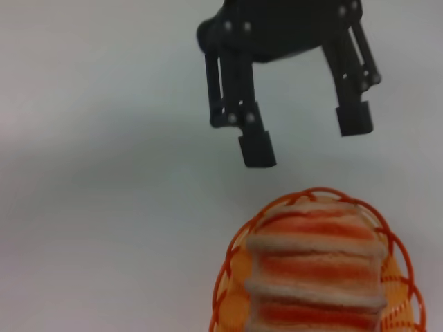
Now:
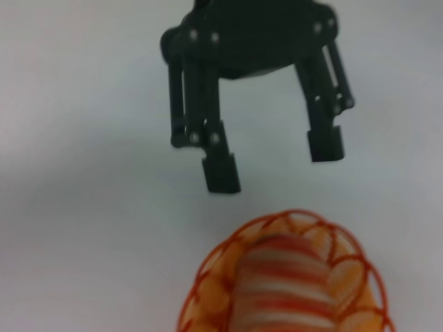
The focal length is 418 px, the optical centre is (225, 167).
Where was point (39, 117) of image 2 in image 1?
[74, 108]
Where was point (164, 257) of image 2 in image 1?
[196, 235]
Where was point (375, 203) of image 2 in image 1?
[397, 180]
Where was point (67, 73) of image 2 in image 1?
[97, 65]
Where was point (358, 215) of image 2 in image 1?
[380, 192]
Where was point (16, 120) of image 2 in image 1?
[53, 111]
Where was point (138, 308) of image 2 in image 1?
[174, 282]
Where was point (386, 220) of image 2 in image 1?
[408, 196]
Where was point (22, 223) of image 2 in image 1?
[65, 206]
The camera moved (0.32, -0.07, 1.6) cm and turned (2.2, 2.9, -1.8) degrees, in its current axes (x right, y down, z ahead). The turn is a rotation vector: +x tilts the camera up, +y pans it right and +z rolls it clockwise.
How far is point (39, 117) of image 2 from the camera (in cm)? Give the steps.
Match in image 1: (74, 108)
Lens distortion: small
Without the rotation = (74, 108) rotated by (-2.2, -2.9, 1.8) degrees = (52, 118)
Parallax in x = 52 - 39 = 13 px
Pixels from centre = 52 - 225 = -173 px
Depth = (focal length * move right - pixels from centre * move ahead) / parallax = (418 * 0.32 - (-173) * 1.6) / 13 = (133.76 - (-276.8)) / 13 = 410.56 / 13 = 31.6 cm
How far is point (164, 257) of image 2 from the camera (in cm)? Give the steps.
Match in image 1: (196, 235)
Lens distortion: small
Without the rotation = (196, 235) rotated by (-2.2, -2.9, 1.8) degrees = (172, 251)
Parallax in x = 172 - 164 = 8 px, too small to triangulate
Depth ≈ 29.1 cm
